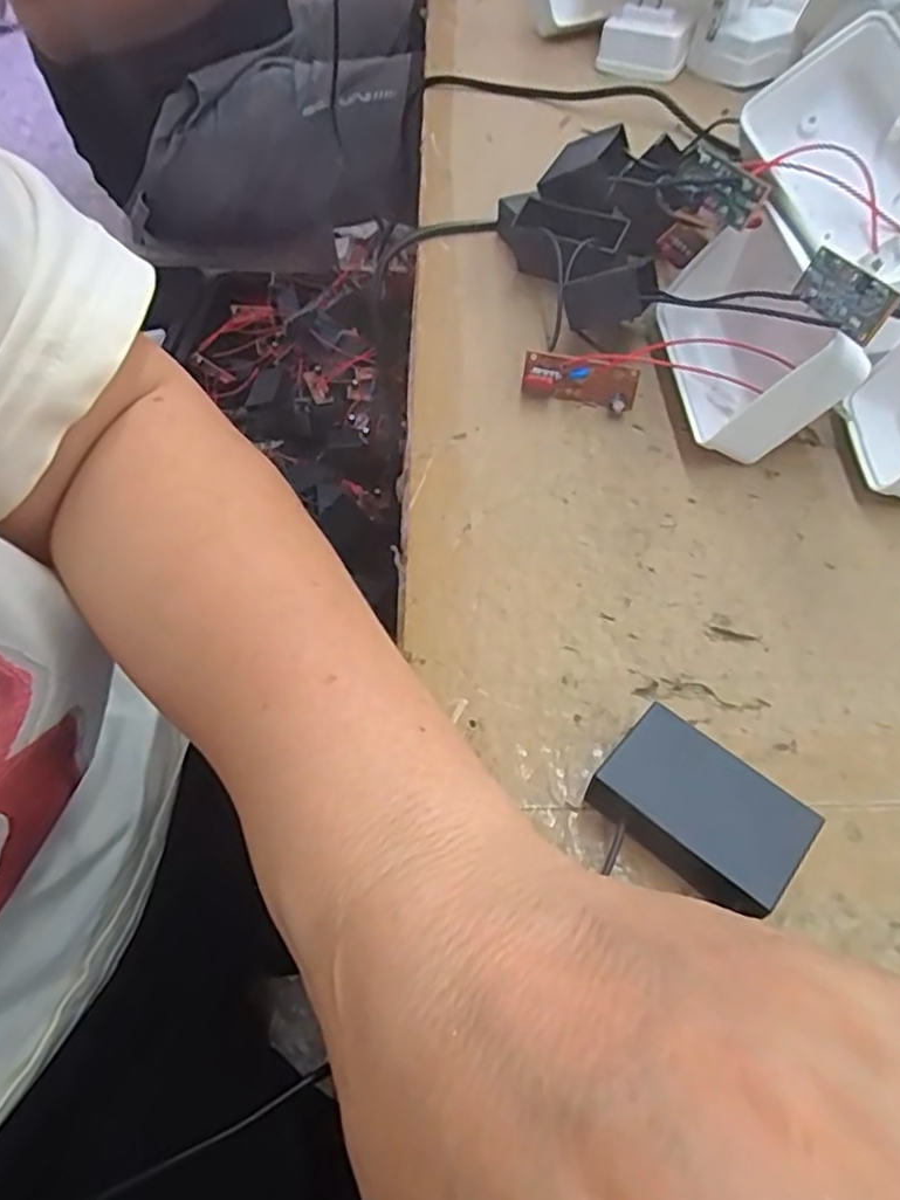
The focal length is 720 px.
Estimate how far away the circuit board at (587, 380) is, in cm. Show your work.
Edge pixels: (522, 373), (636, 392)
Real span ≈ 4.5 cm
Span in the image = √((636 − 522)² + (392 − 373)²) = 116 px
Depth = focal length × real span ÷ span in the image = 720 × 4.5 ÷ 116 = 27.9 cm
